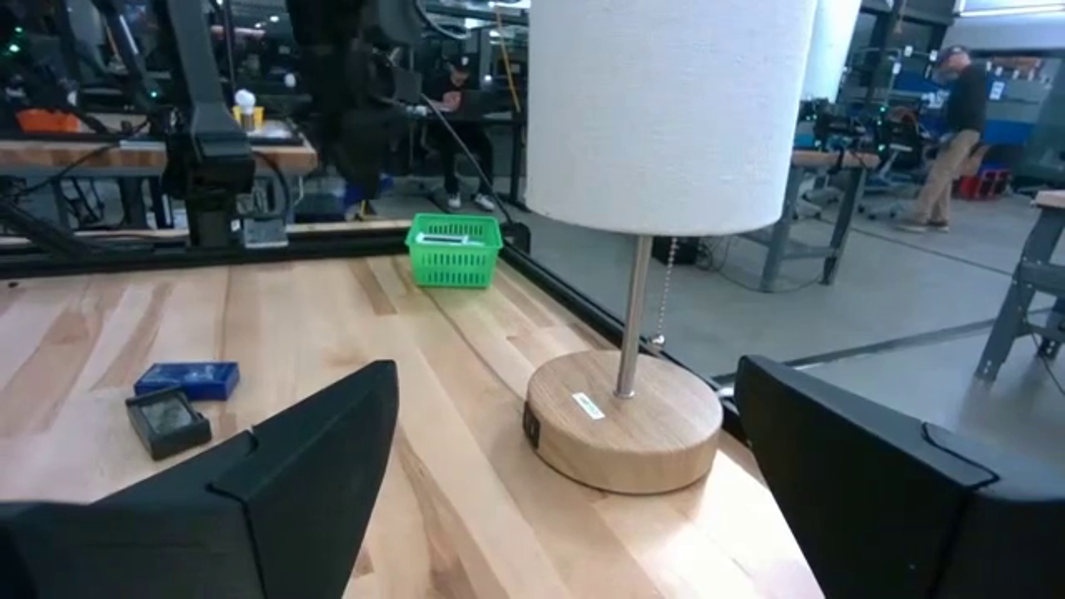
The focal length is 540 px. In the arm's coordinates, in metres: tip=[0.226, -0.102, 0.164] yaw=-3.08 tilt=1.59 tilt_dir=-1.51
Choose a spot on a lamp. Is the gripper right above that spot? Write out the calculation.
Lamp: pixel (641, 250)
Where the gripper would land: below the image
Gap right in the image ≈ 0.061 m
Gap up in the image ≈ 0.229 m
Image right, in the arm's axes = (cos(yaw), sin(yaw)) = (cos(-3.08), sin(-3.08)) = (-0.998, -0.062)
Image up, in the arm's axes = (-sin(yaw), cos(yaw)) = (0.062, -0.998)
Move = gap right × image right + gap up × image up = 0.061 × (-0.998, -0.062) + 0.229 × (0.062, -0.998) = (-0.047, -0.232) m
Goal = tip + move = (0.226, -0.102) + (-0.047, -0.232) = (0.179, -0.334) m
Distance to move = √((-0.047)² + (-0.232)²) = 0.237 m
Lined up (within 0.02 m)? 0.237 ≥ 0.02, so no
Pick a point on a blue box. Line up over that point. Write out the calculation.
Blue box: pixel (187, 380)
Where the gripper would land: below the image
Gap right in the image ≈ -0.255 m
Gap up in the image ≈ 0.256 m
Image right, in the arm's axes = (cos(yaw), sin(yaw)) = (cos(-3.08), sin(-3.08)) = (-0.998, -0.062)
Image up, in the arm's axes = (-sin(yaw), cos(yaw)) = (0.062, -0.998)
Move = gap right × image right + gap up × image up = -0.255 × (-0.998, -0.062) + 0.256 × (0.062, -0.998) = (0.270, -0.240) m
Goal = tip + move = (0.226, -0.102) + (0.270, -0.240) = (0.496, -0.342) m
Distance to move = √(0.270² + (-0.240)²) = 0.361 m
Lined up before moving (within 0.02 m)? 0.361 ≥ 0.02, so no
